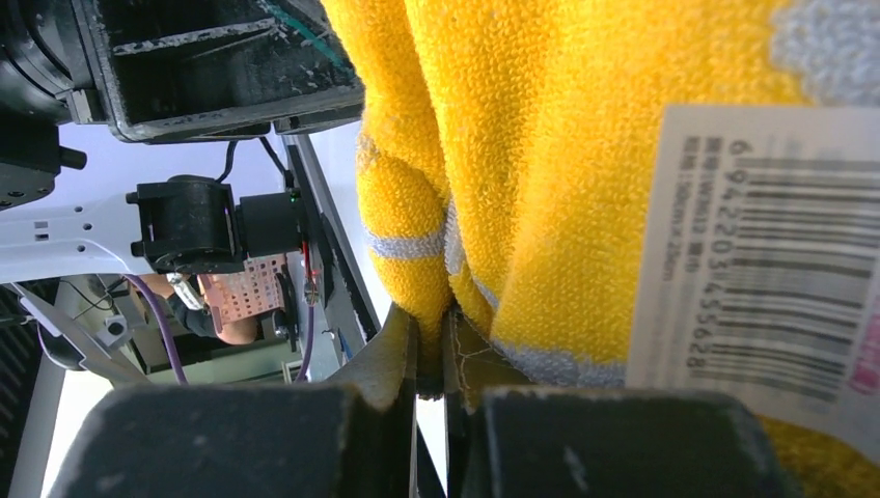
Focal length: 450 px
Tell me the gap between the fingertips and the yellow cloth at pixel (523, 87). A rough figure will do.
The yellow cloth is located 88 mm from the end effector's fingertips.

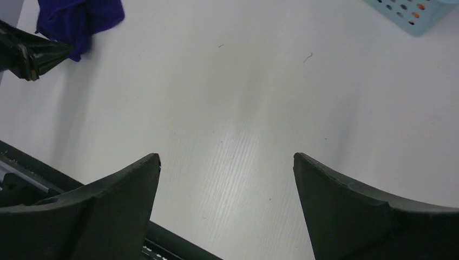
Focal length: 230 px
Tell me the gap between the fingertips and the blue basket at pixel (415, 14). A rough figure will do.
The blue basket is located 259 mm from the end effector's fingertips.

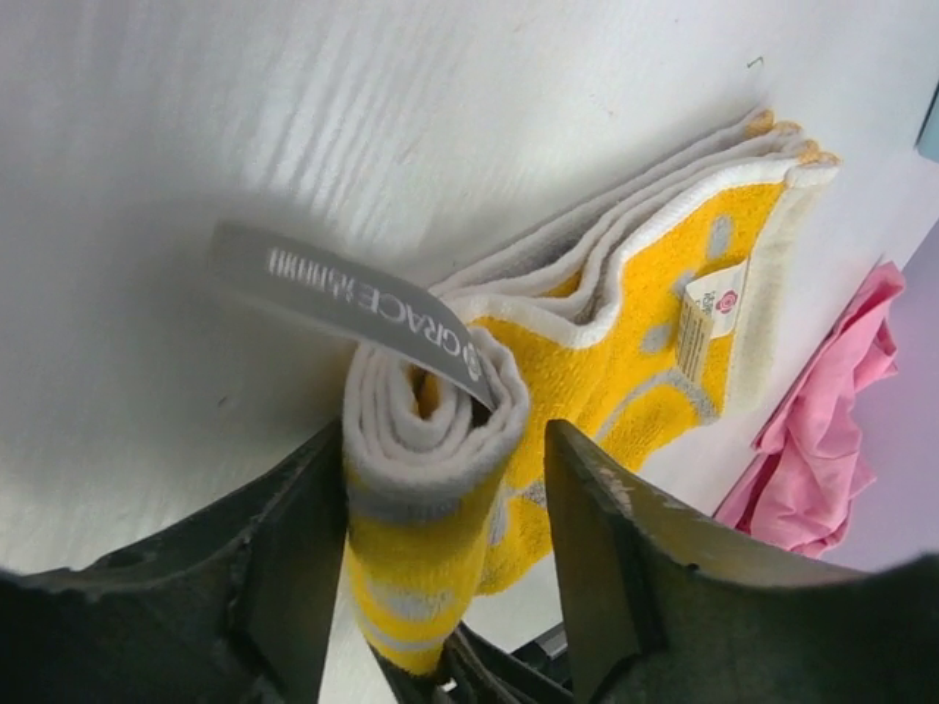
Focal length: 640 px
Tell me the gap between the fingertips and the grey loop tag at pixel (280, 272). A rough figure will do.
The grey loop tag is located 61 mm from the end effector's fingertips.

